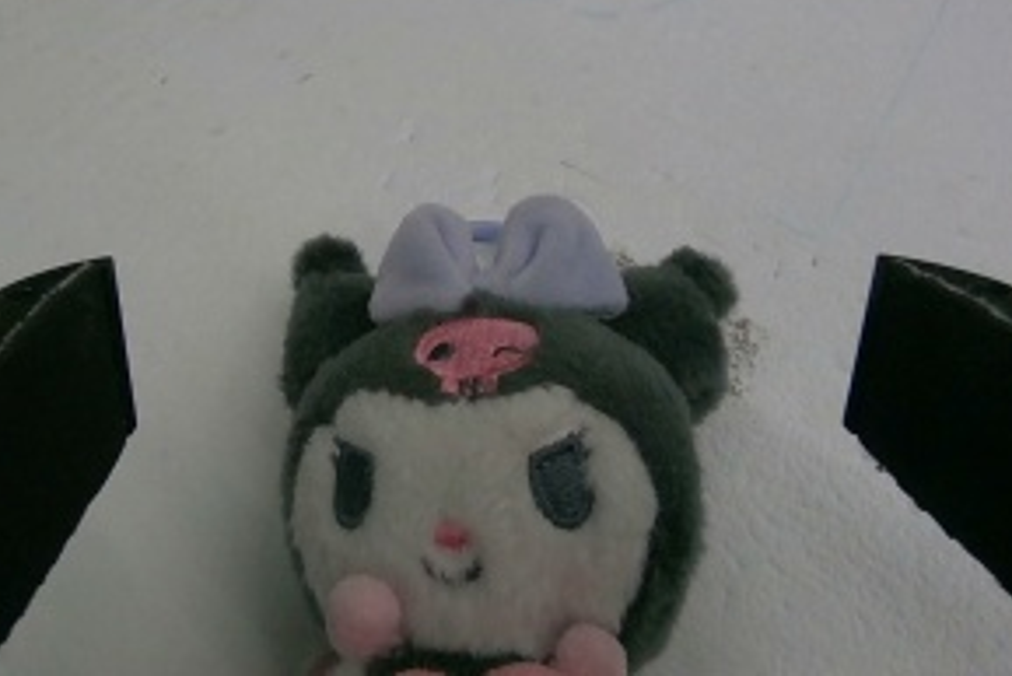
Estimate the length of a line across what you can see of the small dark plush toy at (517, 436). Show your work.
Real span ≈ 5.8 cm
Opposite edges: (292, 436), (691, 436)
Apparent span = 691 - 292 = 399 px
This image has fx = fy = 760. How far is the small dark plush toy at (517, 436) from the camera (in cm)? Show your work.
Distance = focal length * real span / apparent span = 760 * 5.8 / 399 = 11.0 cm
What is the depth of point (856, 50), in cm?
23.2
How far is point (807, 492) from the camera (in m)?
0.148
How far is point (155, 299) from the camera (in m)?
0.184
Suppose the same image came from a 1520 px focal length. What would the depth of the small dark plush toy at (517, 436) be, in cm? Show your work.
Distance = focal length * real span / apparent span = 1520 * 5.8 / 399 = 22.1 cm
